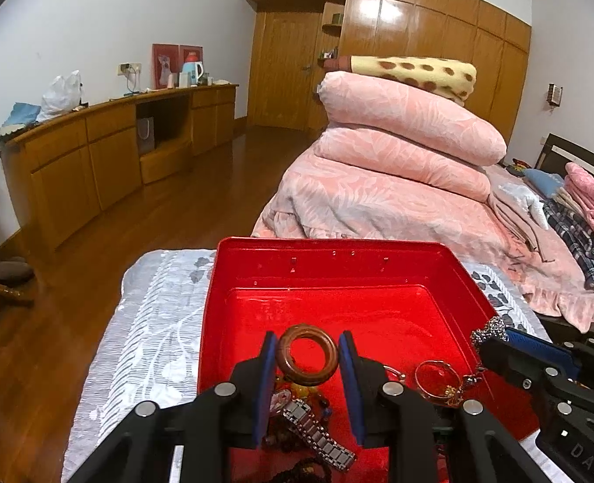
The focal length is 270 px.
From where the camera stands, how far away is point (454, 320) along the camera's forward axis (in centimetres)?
25.3

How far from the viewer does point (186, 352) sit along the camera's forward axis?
209 mm

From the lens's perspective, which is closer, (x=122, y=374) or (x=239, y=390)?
(x=239, y=390)

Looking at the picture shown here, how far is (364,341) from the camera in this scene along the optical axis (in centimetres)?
24.0

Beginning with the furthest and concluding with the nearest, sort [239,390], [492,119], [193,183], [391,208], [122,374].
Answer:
[492,119]
[193,183]
[391,208]
[122,374]
[239,390]

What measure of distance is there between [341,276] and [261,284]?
0.286ft

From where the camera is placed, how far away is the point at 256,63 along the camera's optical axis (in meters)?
3.17

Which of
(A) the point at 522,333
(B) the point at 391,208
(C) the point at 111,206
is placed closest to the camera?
(A) the point at 522,333

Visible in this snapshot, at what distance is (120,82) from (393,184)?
200.1 centimetres

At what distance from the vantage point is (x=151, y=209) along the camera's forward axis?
53.99 inches

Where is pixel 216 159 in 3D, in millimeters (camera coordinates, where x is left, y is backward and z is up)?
(680, -2133, 705)

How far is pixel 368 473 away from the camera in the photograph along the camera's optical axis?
5.31 inches

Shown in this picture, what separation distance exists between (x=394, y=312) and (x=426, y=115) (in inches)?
26.82

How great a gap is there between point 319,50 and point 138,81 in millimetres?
2308

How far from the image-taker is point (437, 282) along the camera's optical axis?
0.29 m

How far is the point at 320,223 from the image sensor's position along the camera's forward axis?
2.314 feet

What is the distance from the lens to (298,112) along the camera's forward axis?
3.39 m

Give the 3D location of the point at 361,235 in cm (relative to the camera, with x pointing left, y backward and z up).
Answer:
(-17.0, -69.9, 1.8)

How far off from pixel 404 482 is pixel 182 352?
0.22m

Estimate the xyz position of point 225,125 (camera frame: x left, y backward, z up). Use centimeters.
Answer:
(69.6, -237.4, 112.9)

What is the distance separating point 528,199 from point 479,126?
38.5cm

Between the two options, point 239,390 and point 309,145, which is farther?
point 309,145

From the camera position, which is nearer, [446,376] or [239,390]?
[239,390]
